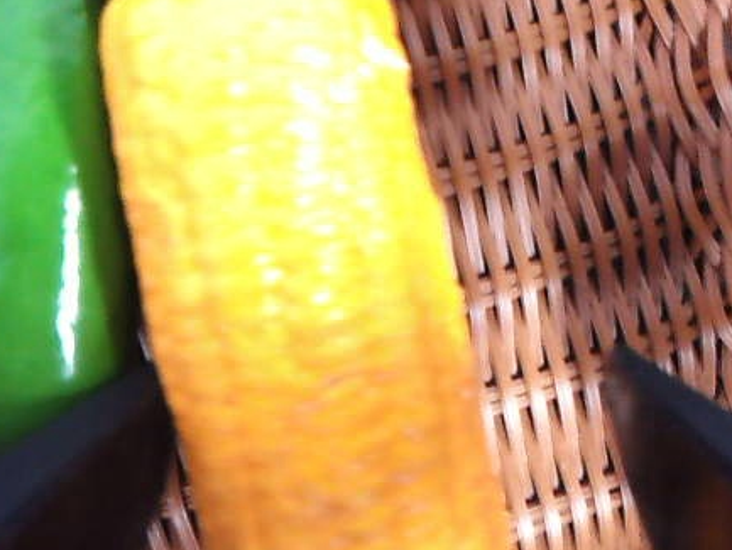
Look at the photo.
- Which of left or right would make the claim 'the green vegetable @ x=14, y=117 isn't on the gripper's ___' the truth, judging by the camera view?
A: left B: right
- B
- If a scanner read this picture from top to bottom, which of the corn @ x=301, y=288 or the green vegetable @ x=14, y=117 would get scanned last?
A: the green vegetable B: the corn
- B
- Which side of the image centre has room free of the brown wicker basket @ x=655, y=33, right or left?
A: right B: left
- B
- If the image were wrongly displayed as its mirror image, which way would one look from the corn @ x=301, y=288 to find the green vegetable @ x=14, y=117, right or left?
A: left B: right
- B
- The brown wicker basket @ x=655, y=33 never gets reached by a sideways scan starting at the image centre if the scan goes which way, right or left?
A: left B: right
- A
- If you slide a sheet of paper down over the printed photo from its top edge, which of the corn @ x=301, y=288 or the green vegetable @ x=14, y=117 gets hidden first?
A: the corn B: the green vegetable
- B
